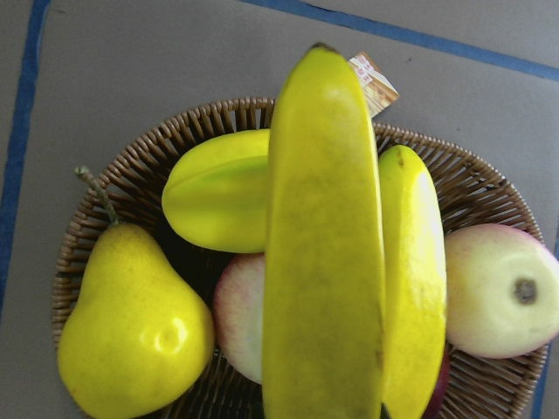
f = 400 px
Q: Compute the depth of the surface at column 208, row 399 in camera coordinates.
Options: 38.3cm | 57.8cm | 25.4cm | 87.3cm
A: 25.4cm
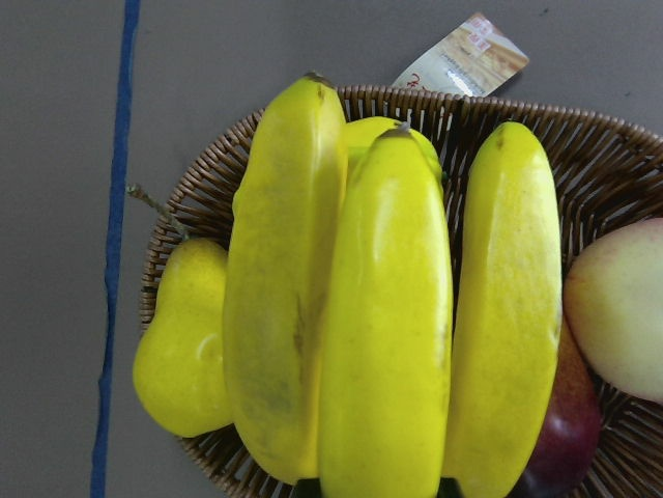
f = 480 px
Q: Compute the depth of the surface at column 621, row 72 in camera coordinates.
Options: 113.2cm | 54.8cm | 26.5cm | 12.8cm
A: 26.5cm
